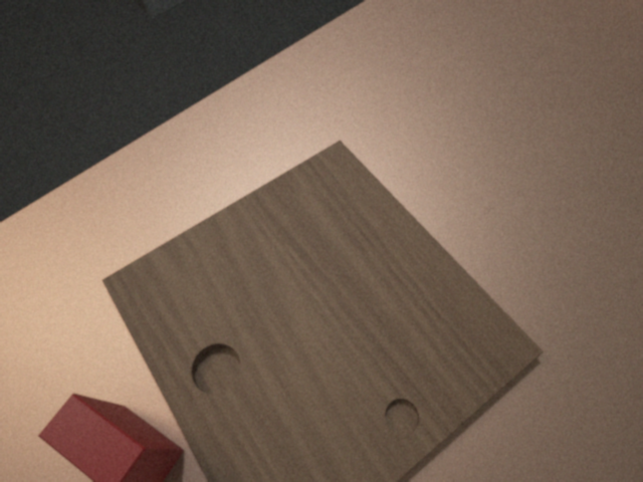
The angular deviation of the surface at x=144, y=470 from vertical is 0°.
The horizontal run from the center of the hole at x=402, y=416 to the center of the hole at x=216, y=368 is 10.1 centimetres.
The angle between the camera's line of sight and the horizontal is 63°.
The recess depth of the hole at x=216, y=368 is 0.8 centimetres.
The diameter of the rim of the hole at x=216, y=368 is 2.7 centimetres.
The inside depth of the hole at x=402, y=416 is 0.5 centimetres.
